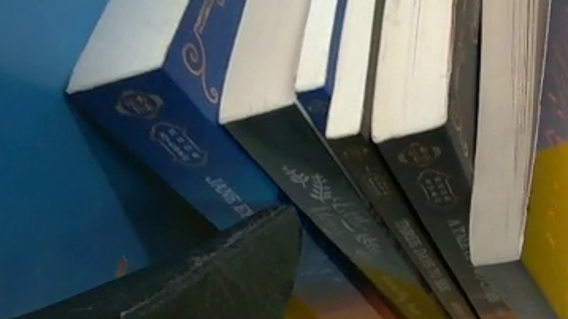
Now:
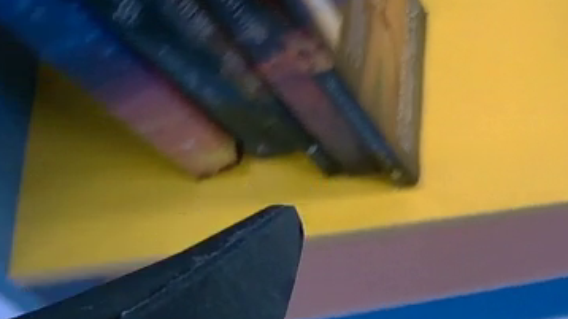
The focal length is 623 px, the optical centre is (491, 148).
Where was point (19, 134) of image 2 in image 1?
hidden
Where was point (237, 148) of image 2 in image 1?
out of view
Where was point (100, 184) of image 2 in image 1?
out of view
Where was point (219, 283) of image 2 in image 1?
on the gripper
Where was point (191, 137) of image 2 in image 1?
out of view
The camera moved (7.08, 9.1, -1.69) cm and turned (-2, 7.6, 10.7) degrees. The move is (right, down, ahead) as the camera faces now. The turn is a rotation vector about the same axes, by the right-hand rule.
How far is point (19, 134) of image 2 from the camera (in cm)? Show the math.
Same point in image 1: hidden, so can't triangulate
Estimated depth: about 30.4 cm
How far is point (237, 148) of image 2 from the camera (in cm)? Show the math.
Same point in image 1: out of view, so can't triangulate
Estimated depth: about 31.4 cm
